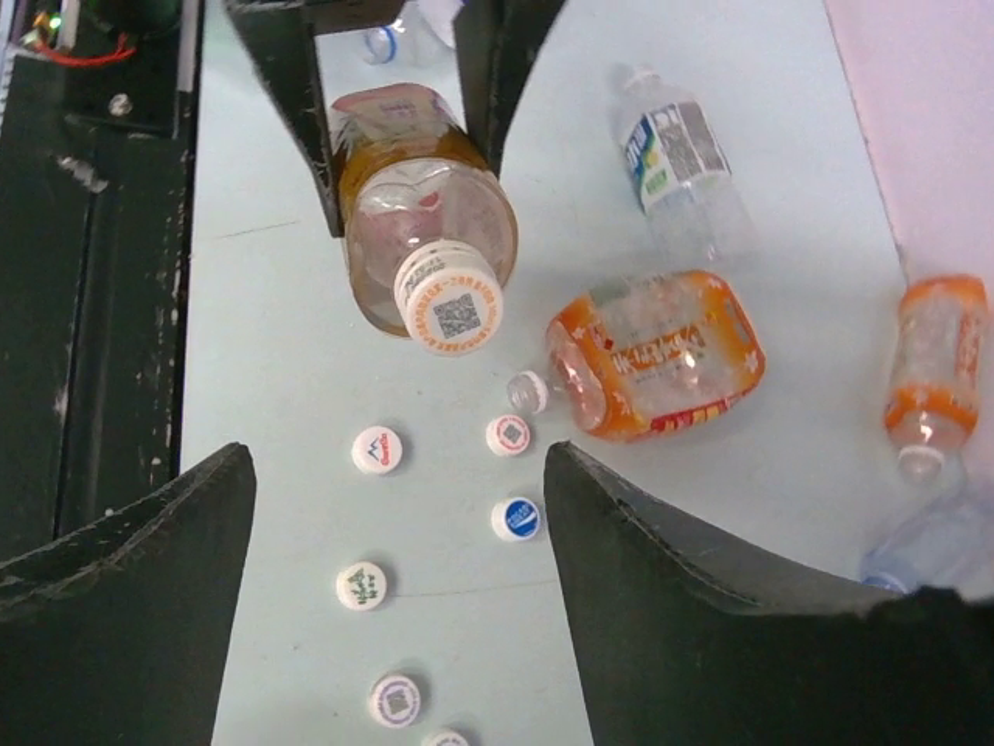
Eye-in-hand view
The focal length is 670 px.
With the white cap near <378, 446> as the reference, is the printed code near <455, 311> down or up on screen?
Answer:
Up.
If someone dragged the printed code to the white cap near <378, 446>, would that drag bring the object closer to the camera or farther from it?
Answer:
Farther.
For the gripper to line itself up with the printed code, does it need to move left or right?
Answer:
Right.
